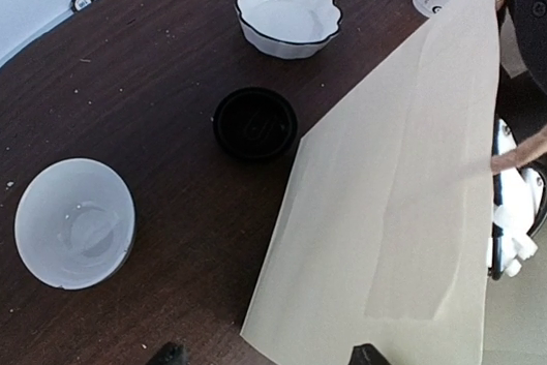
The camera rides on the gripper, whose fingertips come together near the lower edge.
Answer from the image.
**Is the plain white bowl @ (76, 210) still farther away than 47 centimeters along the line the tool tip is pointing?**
no

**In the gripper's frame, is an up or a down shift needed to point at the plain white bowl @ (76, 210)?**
down

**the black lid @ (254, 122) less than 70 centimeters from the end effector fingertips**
yes

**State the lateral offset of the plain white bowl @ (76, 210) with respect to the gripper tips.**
left 19.0 centimeters

